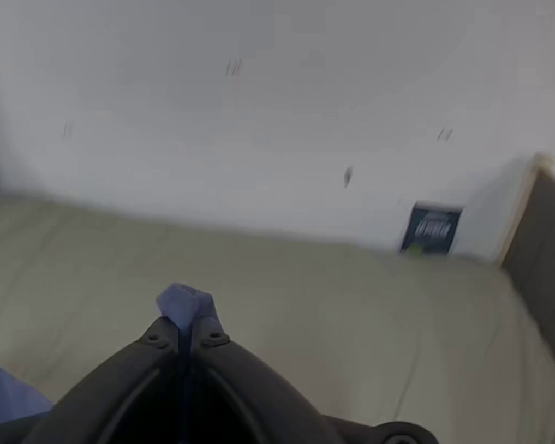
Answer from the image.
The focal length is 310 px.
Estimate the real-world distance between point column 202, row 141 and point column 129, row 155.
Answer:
~27.3 cm
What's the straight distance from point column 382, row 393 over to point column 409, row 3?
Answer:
~87.6 cm
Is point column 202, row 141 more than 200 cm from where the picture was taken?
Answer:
no
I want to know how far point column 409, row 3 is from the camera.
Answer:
~64.2 cm
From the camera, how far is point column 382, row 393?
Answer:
~52.4 cm
